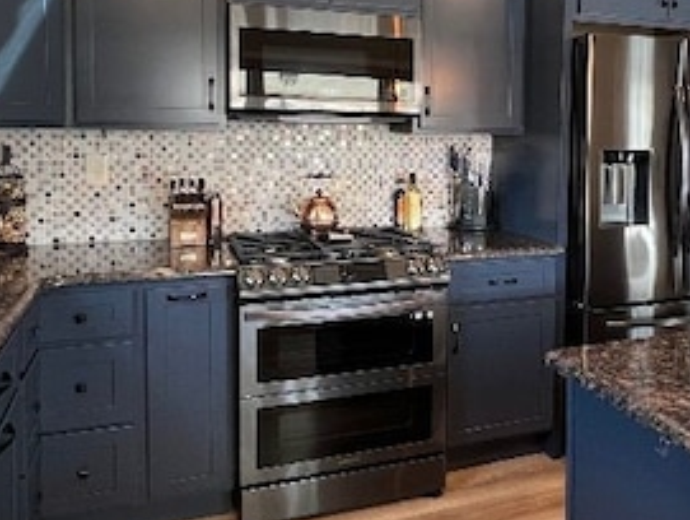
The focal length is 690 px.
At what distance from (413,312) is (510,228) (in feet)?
2.99

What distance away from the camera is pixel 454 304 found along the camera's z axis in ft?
9.48

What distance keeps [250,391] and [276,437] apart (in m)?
0.20

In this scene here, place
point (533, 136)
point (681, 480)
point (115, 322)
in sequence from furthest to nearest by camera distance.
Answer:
point (533, 136) > point (115, 322) > point (681, 480)

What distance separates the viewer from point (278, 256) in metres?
2.72

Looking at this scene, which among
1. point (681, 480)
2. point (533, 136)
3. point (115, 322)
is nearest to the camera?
point (681, 480)

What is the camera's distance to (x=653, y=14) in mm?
3006

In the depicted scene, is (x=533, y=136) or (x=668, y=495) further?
(x=533, y=136)

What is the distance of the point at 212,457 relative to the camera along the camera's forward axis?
107 inches

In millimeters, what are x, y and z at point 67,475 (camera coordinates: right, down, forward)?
(-923, 704, 2596)

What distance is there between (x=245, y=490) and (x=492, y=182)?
1.84 metres

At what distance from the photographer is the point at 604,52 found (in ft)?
9.21

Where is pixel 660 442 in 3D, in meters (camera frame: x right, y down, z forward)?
(0.60, 0.34, 1.31)

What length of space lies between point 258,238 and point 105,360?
2.70ft

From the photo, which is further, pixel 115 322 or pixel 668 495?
pixel 115 322

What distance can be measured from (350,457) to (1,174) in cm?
175

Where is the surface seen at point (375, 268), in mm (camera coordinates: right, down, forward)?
(130, 18, 2680)

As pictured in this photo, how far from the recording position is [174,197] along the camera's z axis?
3030 mm

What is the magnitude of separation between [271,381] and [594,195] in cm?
156

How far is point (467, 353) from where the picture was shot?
2.95 m

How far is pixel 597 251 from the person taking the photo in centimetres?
298

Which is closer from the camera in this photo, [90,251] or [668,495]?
[668,495]

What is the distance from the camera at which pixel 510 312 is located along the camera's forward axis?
2.98 m
